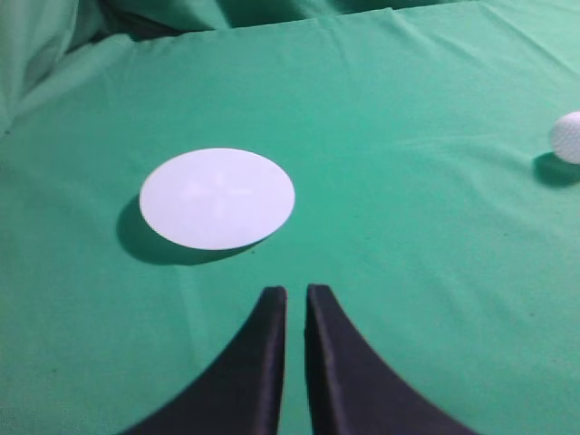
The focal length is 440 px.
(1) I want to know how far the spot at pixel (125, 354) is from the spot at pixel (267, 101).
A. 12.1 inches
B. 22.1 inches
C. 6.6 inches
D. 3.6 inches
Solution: A
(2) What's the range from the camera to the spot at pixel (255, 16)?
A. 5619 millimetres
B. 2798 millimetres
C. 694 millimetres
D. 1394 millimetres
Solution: C
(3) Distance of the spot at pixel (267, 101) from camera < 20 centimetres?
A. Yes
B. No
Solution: B
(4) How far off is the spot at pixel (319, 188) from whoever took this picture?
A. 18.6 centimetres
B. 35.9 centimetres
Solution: B
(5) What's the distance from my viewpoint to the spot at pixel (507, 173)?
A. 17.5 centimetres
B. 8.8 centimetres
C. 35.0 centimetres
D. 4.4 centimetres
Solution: C
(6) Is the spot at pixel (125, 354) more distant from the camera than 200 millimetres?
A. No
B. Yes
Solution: B
